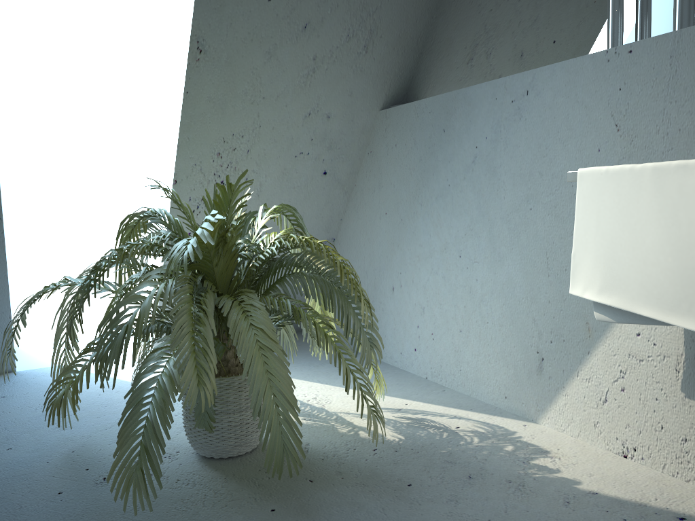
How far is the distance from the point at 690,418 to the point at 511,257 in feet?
2.55

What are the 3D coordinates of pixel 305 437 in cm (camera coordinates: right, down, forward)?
(-14, 60, 205)

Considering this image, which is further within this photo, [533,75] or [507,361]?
[507,361]

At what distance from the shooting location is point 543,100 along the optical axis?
2.01 metres

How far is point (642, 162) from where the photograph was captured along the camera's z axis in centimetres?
171

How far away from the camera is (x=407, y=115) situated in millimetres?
2682

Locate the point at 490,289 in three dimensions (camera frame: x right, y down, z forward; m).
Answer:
(0.54, 0.11, 2.29)

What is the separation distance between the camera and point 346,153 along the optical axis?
2961 millimetres

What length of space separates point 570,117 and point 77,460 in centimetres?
191

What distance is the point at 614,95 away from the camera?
1774 millimetres

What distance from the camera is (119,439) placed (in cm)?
137

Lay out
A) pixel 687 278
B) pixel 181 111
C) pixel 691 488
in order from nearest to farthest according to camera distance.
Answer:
pixel 687 278, pixel 691 488, pixel 181 111

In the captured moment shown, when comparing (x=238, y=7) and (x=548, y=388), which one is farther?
(x=238, y=7)

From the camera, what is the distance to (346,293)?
6.13ft

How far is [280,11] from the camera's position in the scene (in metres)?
2.35

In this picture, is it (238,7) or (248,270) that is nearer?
(248,270)

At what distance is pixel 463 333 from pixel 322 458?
33.5 inches

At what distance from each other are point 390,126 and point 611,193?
1395 mm

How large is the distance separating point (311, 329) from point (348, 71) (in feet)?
4.66

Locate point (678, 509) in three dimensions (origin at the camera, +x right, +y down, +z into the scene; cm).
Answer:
(84, 63, 153)

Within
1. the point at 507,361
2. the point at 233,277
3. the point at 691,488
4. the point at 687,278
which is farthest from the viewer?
the point at 507,361

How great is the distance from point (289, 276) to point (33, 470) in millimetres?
987

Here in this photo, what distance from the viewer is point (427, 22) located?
2.66m
